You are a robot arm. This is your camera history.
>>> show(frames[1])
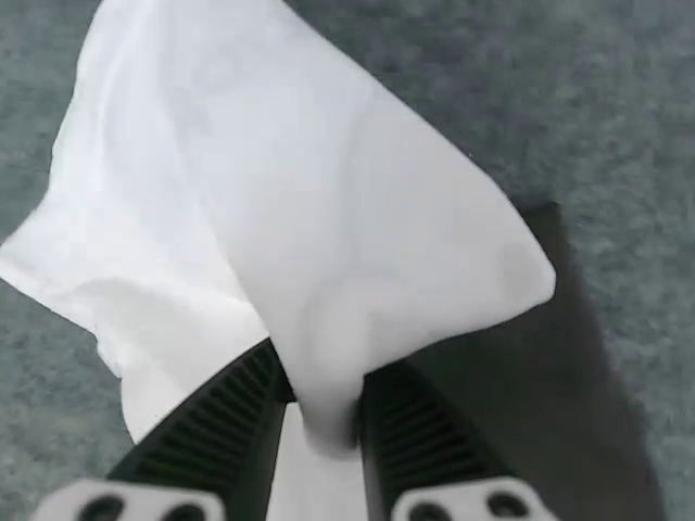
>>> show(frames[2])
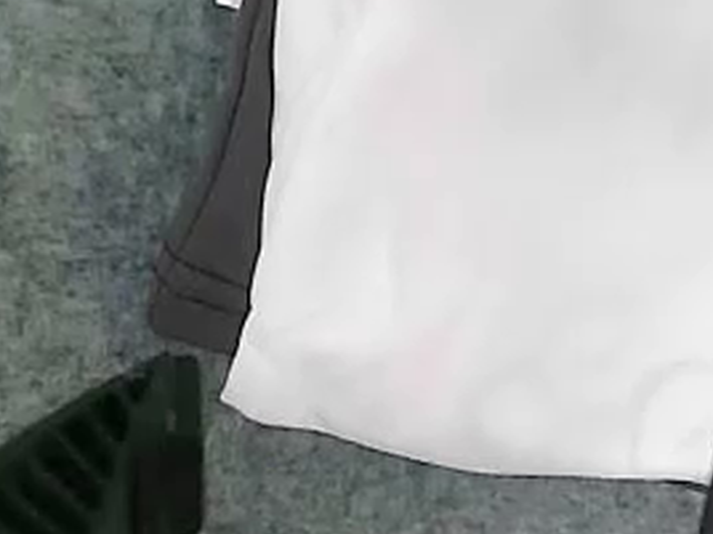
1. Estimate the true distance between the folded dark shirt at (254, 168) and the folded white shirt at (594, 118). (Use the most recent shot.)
Roughly 71 mm
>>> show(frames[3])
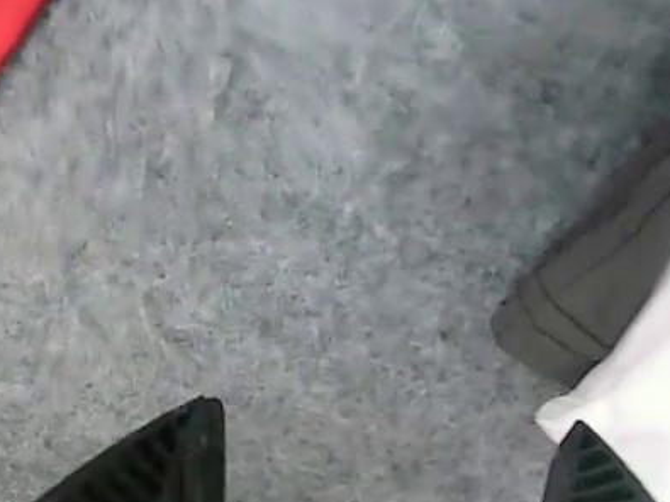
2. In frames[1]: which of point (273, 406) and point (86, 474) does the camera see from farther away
Point (86, 474)
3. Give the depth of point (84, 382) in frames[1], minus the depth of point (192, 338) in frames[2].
-57 mm
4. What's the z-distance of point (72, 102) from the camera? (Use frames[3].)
Roughly 178 mm
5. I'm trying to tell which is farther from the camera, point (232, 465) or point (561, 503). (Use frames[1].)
Point (561, 503)
